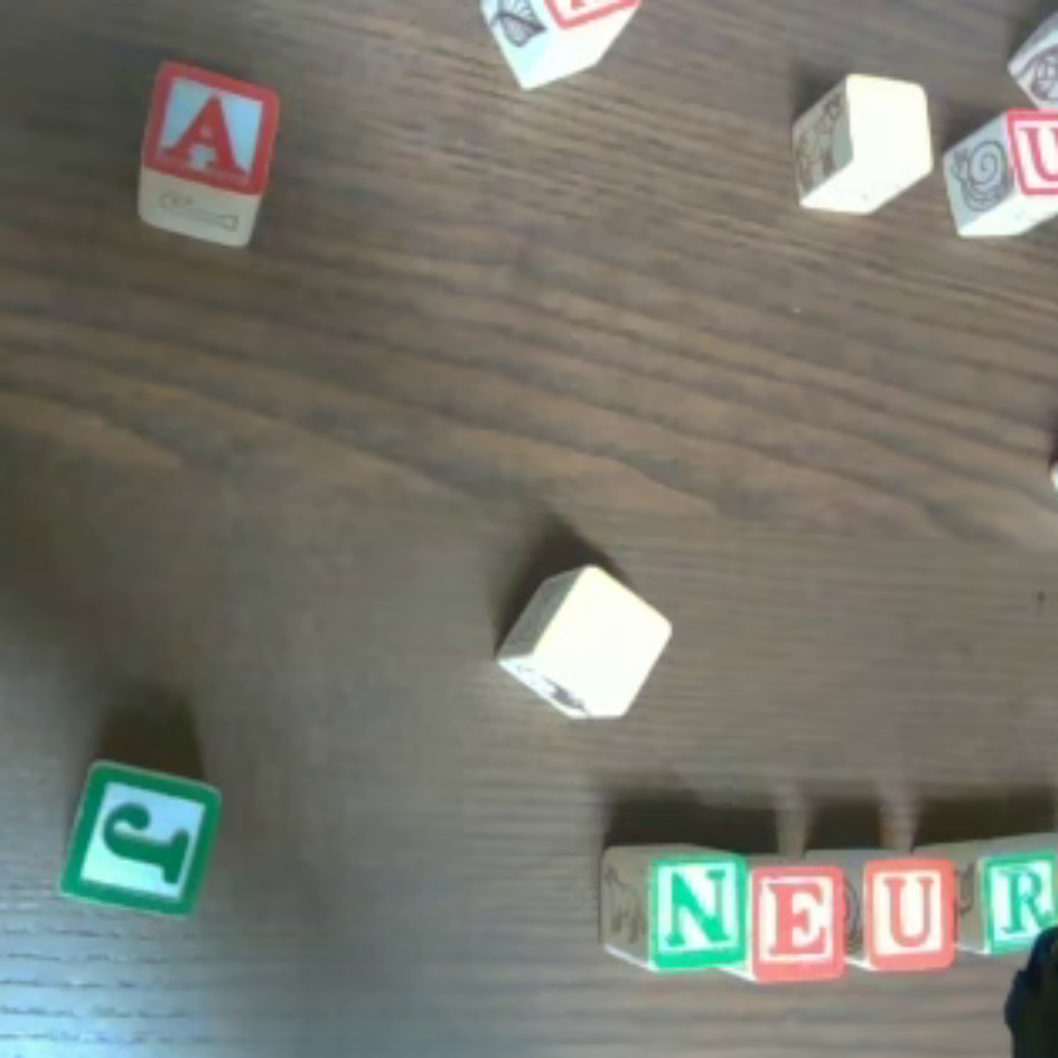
Determine the physical width of the green cube seen at (146,821). 29 mm
Hey, how wide's the pale-sided cube seen at (861,136)? 42 mm
Which has the larger depth value, the green cube seen at (146,821) or the pale-sided cube seen at (861,136)? the pale-sided cube
Judging from the image, how far is the green cube seen at (146,821) from the pale-sided cube seen at (861,136)? 287 mm
